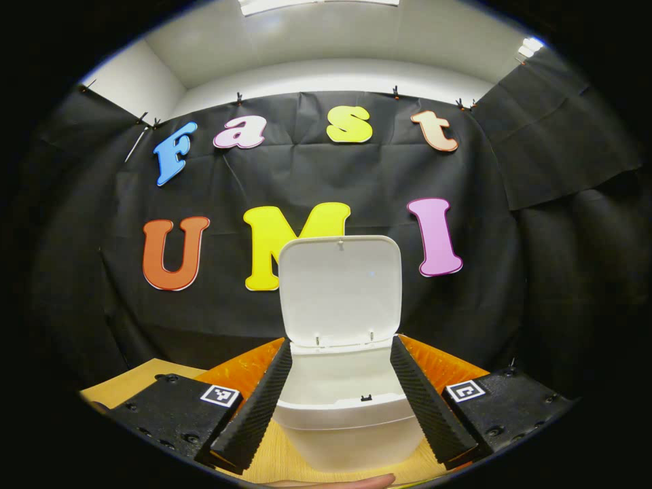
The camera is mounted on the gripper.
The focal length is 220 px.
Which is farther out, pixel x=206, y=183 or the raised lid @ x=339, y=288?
pixel x=206, y=183

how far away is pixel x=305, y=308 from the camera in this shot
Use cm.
around 30.2 centimetres

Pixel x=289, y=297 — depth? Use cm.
around 30.2 centimetres

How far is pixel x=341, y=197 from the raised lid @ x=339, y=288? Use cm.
around 44.4 centimetres

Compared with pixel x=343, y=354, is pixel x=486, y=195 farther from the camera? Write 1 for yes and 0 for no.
1

